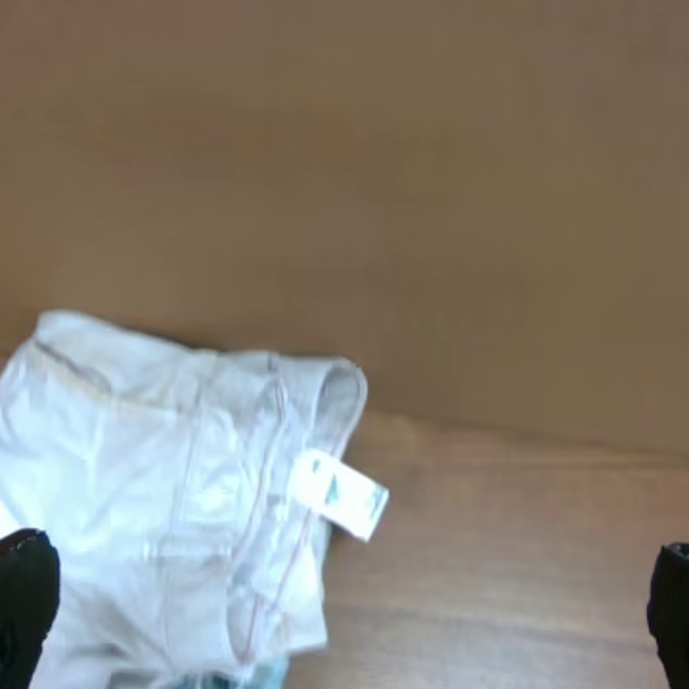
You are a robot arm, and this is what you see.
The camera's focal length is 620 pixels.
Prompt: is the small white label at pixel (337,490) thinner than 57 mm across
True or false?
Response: true

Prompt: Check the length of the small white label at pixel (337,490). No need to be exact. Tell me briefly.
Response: I'd put the small white label at pixel (337,490) at 69 mm.

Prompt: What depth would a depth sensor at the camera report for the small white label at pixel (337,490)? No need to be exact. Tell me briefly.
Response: Looks like 443 mm.

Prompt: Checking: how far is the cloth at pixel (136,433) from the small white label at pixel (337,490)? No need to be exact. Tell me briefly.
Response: Best guess: 148 mm.

